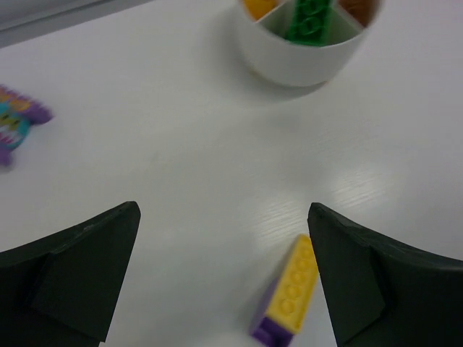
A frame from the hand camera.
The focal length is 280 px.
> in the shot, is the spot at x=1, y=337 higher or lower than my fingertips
lower
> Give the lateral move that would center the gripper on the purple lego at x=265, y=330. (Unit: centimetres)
3.4 to the right
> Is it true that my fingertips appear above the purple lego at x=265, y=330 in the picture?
yes
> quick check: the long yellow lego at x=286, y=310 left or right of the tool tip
right
